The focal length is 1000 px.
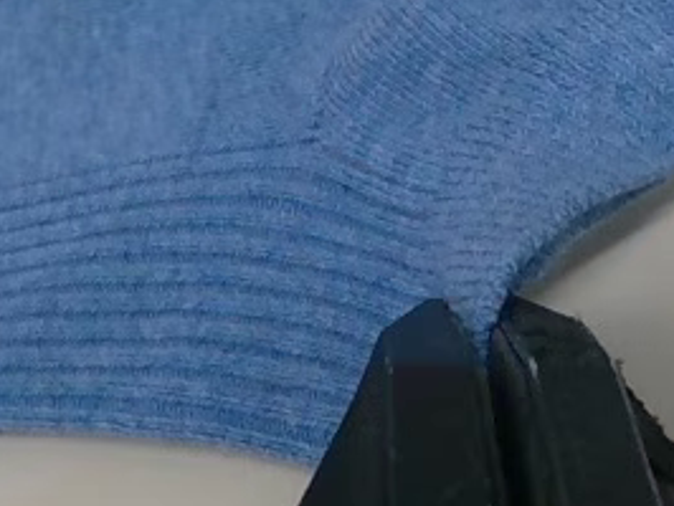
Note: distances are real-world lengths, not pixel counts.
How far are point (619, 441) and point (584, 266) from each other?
0.04 meters

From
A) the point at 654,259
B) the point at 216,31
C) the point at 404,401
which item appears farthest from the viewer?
the point at 216,31

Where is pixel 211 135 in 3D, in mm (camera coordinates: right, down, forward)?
(-15, -14, 120)

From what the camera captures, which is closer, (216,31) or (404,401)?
(404,401)

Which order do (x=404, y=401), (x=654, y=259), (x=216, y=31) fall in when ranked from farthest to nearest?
(x=216, y=31), (x=654, y=259), (x=404, y=401)

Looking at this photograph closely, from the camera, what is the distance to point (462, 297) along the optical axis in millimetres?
94

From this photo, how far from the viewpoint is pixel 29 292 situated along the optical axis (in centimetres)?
11.5

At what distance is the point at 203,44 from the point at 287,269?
37 mm

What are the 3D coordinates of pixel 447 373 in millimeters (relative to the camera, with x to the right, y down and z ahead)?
(8, 9, 75)

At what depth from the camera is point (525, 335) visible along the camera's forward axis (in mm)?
81

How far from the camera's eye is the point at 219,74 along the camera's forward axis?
126 mm

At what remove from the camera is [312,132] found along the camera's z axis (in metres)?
0.12

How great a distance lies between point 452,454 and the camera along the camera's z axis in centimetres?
6.7

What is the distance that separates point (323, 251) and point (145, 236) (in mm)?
21

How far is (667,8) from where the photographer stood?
109 millimetres

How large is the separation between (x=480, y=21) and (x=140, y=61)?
45mm

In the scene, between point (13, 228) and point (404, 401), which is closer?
point (404, 401)

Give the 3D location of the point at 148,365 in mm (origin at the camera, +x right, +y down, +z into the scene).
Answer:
(-20, 12, 108)

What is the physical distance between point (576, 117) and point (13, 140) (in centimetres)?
7.0

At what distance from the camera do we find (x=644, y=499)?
6.3cm

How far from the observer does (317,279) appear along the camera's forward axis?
4.25 inches

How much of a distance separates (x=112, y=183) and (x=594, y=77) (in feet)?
0.19
